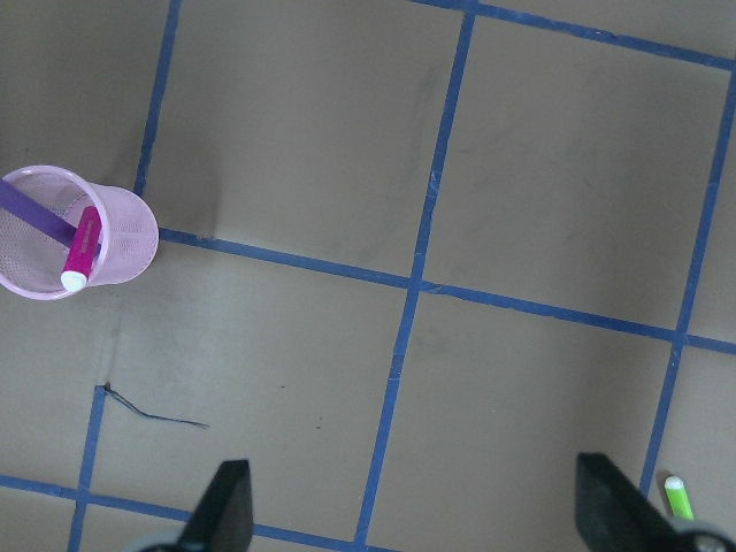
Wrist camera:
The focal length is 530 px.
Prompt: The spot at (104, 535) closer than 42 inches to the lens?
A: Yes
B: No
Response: A

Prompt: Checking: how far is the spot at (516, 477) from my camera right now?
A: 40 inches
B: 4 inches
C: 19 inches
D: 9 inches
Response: C

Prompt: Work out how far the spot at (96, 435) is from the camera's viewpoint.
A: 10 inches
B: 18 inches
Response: B

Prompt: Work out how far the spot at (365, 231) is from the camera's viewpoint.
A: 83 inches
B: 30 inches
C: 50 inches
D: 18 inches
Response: D

